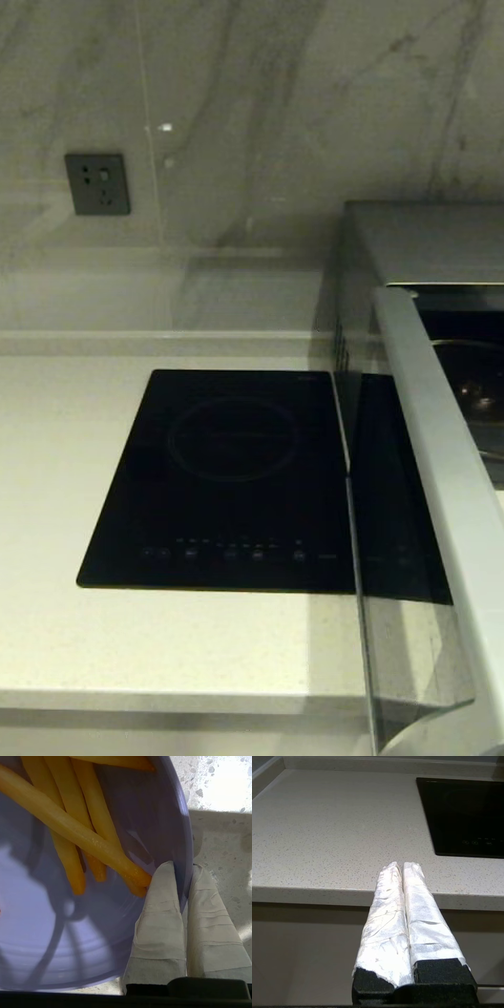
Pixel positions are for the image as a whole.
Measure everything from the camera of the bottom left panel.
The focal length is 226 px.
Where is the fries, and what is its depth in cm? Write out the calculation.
Location: (74, 833)
Endpoints: (58, 833), (70, 816)
Size in the image = sqrt((70 - 58)**2 + (833 - 816)**2) = 21 px
Real size ~ 1.2 cm
Distance = focal length * real size / size in the image = 226 * 1.2 / 21 = 12.9 cm
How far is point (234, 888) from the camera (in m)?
0.146
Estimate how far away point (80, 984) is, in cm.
16.1
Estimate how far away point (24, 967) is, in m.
0.171
